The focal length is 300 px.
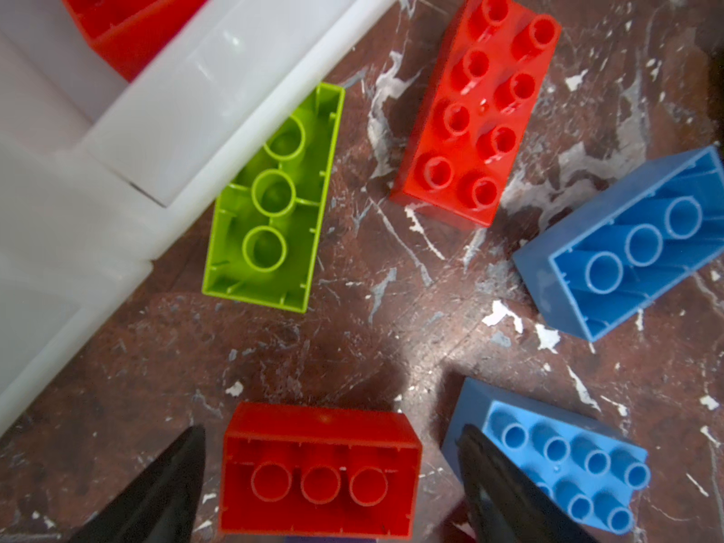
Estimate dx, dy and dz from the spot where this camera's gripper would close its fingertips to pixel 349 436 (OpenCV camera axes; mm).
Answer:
(6, 0, 6)

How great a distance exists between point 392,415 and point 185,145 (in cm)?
10.7

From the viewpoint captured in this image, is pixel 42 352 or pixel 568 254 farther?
pixel 568 254

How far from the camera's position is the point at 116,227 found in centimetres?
6.6

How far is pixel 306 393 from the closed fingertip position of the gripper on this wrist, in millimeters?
28

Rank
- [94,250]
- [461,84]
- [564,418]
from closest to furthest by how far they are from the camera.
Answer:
[94,250] → [461,84] → [564,418]

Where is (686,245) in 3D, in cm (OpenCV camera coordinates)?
(11.1, -0.9, 11.7)

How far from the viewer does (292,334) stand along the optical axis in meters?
0.115

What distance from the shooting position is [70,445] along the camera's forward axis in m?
0.104

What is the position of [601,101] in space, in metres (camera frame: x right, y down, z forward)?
(0.092, -0.062, 0.129)

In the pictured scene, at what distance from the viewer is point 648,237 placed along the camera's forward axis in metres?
0.113

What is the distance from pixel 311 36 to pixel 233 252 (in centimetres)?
6.0

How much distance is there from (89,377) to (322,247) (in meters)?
0.098

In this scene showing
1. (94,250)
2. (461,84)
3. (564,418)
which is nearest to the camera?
(94,250)

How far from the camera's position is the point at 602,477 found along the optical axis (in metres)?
0.120

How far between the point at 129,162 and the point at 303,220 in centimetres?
4.7

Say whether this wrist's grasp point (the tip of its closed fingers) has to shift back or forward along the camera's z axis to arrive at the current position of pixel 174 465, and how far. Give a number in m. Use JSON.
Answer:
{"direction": "back", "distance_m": 0.021}

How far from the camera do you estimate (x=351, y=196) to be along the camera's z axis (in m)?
0.114

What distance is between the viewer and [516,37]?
0.101 meters

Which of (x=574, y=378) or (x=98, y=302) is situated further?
(x=574, y=378)

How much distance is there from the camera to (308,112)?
0.301 feet

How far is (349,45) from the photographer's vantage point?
3.32 inches

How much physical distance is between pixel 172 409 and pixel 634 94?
0.700 feet

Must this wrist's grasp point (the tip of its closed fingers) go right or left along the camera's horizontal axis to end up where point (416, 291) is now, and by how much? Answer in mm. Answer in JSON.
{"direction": "right", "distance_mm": 31}

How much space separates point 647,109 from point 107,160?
0.185 metres

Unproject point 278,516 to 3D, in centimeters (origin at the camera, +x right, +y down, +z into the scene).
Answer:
(-2.8, 7.6, 9.8)

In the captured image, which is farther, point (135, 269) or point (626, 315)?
point (626, 315)
